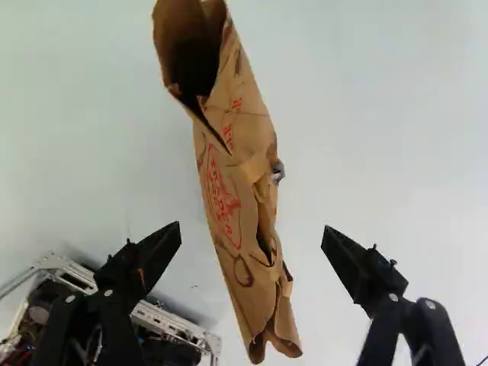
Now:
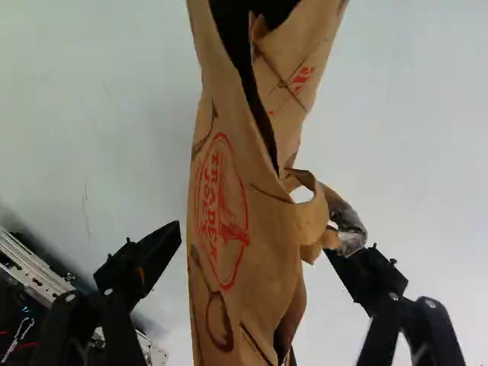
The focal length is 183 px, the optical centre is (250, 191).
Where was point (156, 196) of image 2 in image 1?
[179, 208]
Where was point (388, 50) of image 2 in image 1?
[327, 44]
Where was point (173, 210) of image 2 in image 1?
[195, 216]
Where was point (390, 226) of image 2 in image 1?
[378, 185]
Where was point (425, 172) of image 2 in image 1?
[394, 130]
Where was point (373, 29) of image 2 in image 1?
[310, 32]
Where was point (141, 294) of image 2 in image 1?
on the gripper
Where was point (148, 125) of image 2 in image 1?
[160, 156]
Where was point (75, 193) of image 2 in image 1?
[120, 221]
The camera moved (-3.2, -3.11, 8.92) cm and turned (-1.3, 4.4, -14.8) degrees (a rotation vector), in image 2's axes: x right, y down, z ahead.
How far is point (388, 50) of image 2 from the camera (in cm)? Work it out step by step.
Match in image 1: (327, 44)
Lens distortion: too large to triangulate
Estimated depth ≈ 33.6 cm
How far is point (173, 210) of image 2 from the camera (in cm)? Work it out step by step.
Match in image 1: (195, 216)
Lens distortion: small
Corrected for the turn = (195, 216) rotated by (1.3, -4.4, 14.8) degrees = (175, 195)
Disparity in y = 195 - 210 = -15 px
Pixels from centre = 195 - 191 = 4 px
Depth = (focal length * move down - pixels from centre * move ahead) / disparity = (183 * (-3.11) - 4 * 8.92) / (-15) = (-569.13 - 35.68) / (-15) = -604.81 / (-15) = 40.3 cm
